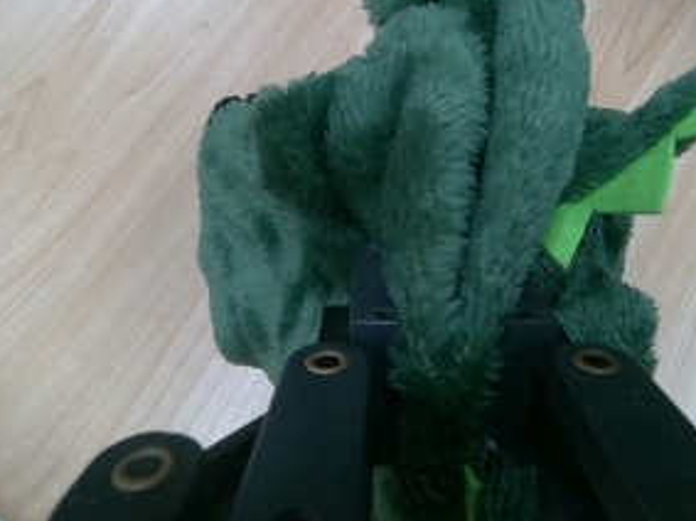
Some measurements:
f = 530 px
Query: which is deeper the plush toy at column 458, row 200 or the point at column 284, row 52
Result: point at column 284, row 52
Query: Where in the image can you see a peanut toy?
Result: no peanut toy in this image
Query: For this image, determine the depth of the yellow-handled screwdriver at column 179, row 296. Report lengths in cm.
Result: no yellow-handled screwdriver in this image
